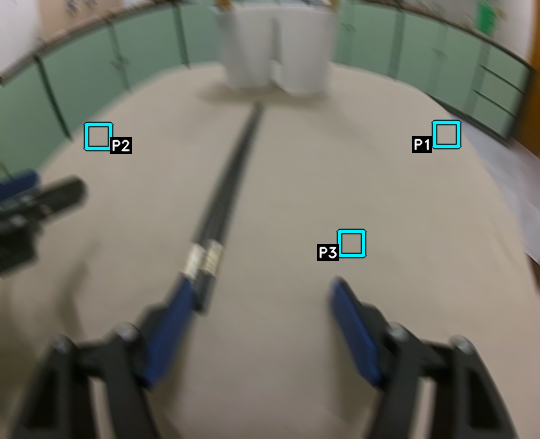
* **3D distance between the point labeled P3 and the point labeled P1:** 23.1 cm
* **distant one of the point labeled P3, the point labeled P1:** the point labeled P1
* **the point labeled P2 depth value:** 25.7 cm
